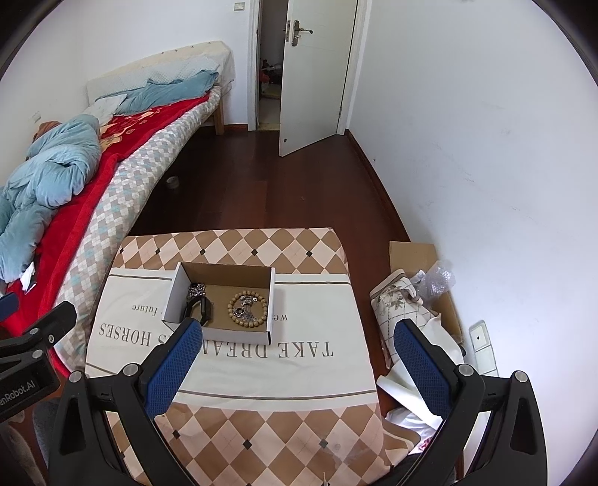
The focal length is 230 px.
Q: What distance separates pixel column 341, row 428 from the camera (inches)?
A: About 11.6 inches.
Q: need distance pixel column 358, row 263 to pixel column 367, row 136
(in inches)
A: About 43.4 inches.
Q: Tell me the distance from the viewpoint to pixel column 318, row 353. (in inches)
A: About 14.9 inches.
